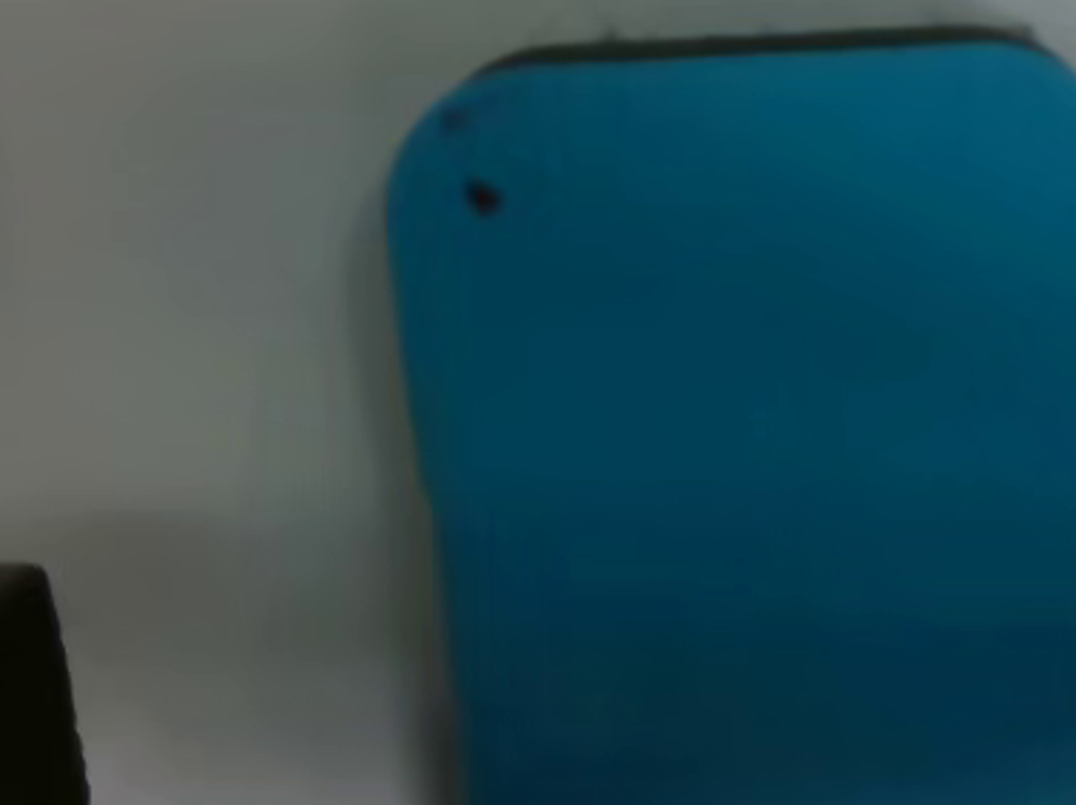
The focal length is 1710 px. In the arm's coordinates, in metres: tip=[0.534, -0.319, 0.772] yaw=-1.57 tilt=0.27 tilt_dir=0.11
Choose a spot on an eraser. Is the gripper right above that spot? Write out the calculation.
Eraser: pixel (769, 510)
Where the gripper would land: (810, 671)
Error right in the picture: about -0.003 m
Error up in the picture: about 0.013 m
Picture right, in the arm's axes = (cos(yaw), sin(yaw)) = (cos(-1.57), sin(-1.57)) = (0.001, -1.000)
Picture up, in the arm's axes = (-sin(yaw), cos(yaw)) = (1.000, 0.001)
Move = error right * picture right + error up * picture up = -0.003 * (0.001, -1.000) + 0.013 * (1.000, 0.001) = (0.013, 0.003) m
New position = tip + move = (0.534, -0.319) + (0.013, 0.003) = (0.547, -0.316) m
Distance to move = sqrt(0.013^2 + 0.003^2) = 0.013 m
Lined up (within 0.02 m)? 0.013 < 0.02, so yes
